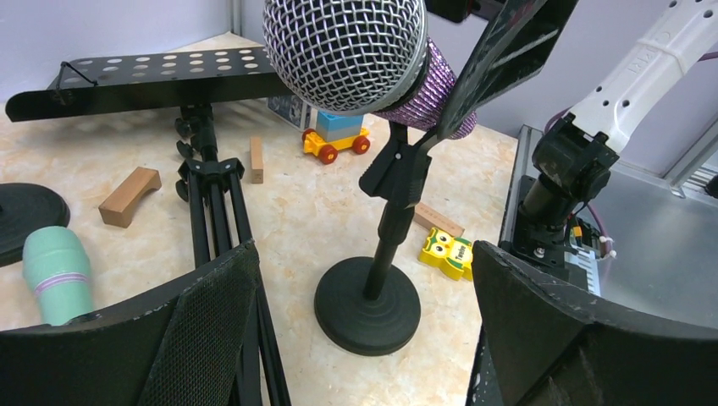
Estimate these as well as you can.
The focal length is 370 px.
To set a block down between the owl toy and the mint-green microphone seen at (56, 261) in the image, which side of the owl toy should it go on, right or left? left
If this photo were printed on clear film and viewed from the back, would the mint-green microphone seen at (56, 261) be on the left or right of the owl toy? right
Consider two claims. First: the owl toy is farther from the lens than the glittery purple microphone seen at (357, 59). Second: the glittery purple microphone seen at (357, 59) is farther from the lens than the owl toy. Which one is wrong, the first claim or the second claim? the second claim
